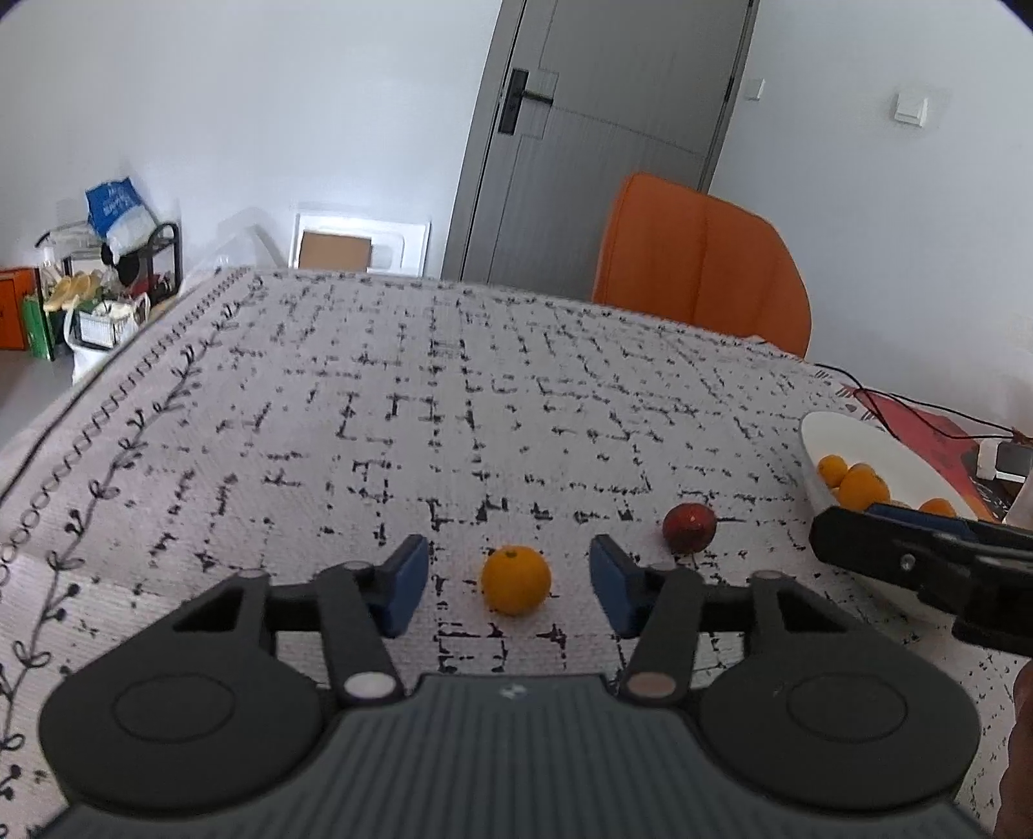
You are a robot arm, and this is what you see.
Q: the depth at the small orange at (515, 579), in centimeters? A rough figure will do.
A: 16
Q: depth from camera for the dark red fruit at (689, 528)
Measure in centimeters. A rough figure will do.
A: 20
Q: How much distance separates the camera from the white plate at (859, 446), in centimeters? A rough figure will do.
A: 31
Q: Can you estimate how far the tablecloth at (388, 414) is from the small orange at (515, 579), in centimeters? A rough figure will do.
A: 12
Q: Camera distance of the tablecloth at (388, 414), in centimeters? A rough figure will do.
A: 24
